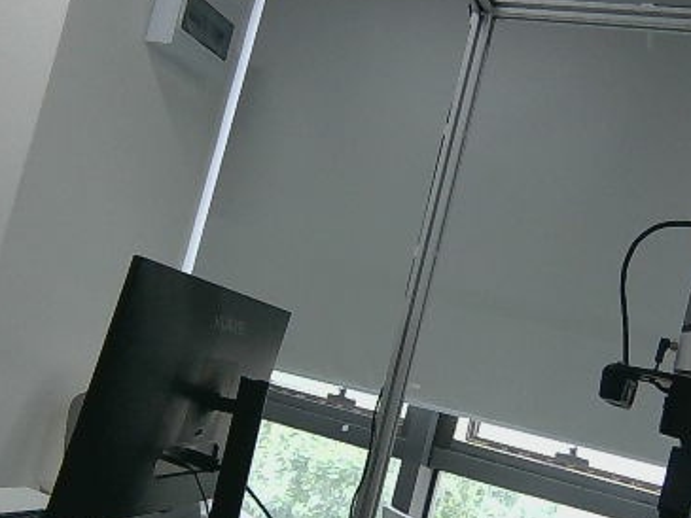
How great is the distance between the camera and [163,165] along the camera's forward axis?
109.73 inches

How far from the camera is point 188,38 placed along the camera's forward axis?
2.762 metres

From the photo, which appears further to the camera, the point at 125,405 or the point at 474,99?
the point at 474,99

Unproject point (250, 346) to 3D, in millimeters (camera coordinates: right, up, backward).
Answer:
(-144, -135, -1344)

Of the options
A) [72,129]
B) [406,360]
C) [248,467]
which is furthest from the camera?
[72,129]

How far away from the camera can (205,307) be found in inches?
46.49

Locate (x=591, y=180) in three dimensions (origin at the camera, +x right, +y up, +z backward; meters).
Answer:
(0.728, 0.233, -2.581)

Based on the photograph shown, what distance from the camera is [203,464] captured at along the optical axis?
1239 millimetres

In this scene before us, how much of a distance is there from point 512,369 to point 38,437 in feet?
4.469

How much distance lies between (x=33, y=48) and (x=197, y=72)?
626mm

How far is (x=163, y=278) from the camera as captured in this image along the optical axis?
106.8 cm

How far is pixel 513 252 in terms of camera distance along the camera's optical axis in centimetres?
263.8

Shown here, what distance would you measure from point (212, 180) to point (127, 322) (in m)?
2.075

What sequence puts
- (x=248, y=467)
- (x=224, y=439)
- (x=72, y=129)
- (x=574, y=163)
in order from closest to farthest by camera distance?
(x=248, y=467) → (x=224, y=439) → (x=72, y=129) → (x=574, y=163)

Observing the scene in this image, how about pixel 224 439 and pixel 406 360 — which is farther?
pixel 406 360

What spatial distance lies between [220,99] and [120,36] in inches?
19.90

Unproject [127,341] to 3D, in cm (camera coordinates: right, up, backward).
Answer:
(-25.0, -9.6, -102.6)

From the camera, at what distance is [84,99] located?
2453 millimetres

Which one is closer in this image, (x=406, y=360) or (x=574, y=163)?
(x=406, y=360)

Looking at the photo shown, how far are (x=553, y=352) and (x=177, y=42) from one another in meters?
1.451

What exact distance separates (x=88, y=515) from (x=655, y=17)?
1.126 m

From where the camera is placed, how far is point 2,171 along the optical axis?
230.7cm

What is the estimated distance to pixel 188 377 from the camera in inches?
46.25
